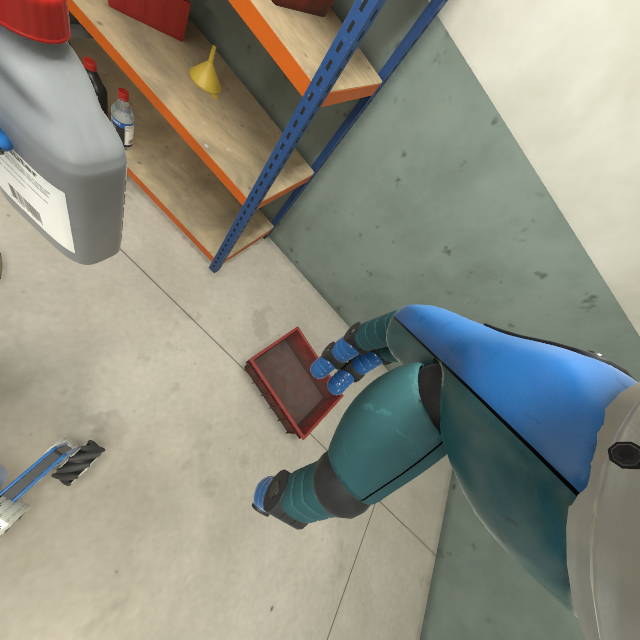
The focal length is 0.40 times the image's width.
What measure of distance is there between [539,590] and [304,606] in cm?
103.4

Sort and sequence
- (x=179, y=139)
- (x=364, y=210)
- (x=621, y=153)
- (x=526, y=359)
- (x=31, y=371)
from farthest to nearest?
1. (x=179, y=139)
2. (x=364, y=210)
3. (x=31, y=371)
4. (x=621, y=153)
5. (x=526, y=359)

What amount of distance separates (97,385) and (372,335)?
1188 millimetres

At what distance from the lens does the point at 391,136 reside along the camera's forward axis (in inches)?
40.64

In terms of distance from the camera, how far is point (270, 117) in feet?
3.98

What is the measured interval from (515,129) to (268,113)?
3.160 feet

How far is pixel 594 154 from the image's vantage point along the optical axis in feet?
2.65

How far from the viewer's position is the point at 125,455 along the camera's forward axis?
95.8cm

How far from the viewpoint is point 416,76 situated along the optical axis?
2.939 feet

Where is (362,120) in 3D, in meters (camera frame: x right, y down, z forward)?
(0.163, -0.764, 1.047)

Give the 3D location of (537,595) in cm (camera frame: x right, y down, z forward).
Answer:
(95.2, 120.7, 119.8)

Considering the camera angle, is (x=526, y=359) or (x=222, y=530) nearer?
(x=526, y=359)

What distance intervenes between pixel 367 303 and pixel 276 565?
1279 millimetres

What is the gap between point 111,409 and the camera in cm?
97.8

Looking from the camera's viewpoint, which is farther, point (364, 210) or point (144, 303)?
point (364, 210)

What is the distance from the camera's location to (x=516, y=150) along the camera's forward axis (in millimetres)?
885

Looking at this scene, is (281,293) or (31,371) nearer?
(31,371)

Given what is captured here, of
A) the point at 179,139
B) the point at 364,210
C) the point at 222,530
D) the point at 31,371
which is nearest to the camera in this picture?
the point at 31,371

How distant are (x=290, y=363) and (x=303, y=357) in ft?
0.25

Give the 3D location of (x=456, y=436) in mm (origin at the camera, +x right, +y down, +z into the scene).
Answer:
(32, 28, 65)

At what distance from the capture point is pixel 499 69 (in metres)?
0.80

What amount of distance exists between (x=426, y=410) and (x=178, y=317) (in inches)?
51.59

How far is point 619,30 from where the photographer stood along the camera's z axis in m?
0.67
